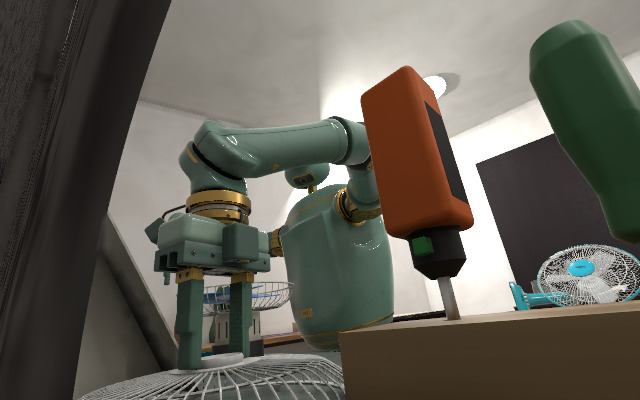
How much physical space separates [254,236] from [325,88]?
2.55 metres

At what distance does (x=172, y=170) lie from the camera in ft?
8.04

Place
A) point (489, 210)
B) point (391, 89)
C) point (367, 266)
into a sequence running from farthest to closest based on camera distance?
1. point (489, 210)
2. point (367, 266)
3. point (391, 89)

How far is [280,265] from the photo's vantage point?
8.688 feet

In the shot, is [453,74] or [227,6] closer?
[227,6]

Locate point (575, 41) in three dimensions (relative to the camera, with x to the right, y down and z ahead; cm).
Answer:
(11.3, -7.0, 13.2)

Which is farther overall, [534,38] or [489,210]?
[489,210]

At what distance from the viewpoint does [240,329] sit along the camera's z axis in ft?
1.00

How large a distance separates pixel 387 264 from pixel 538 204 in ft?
9.15

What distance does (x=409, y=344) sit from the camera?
0.14m

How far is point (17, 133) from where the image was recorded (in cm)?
199.2

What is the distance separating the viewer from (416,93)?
0.602 ft

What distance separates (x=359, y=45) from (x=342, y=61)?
183mm

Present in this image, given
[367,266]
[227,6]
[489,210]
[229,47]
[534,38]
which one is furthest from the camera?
[489,210]

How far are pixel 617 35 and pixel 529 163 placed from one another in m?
1.18

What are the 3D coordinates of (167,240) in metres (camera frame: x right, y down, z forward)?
(-0.142, 0.038, 0.277)

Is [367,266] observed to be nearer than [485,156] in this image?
Yes

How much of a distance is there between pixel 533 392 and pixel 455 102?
3.38 metres

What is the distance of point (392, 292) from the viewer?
0.91m

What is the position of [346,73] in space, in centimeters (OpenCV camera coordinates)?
(22.2, -106.1, 250.4)

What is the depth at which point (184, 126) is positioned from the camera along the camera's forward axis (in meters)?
2.65

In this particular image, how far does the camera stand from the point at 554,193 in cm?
283.8

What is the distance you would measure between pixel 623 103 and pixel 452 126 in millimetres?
3701
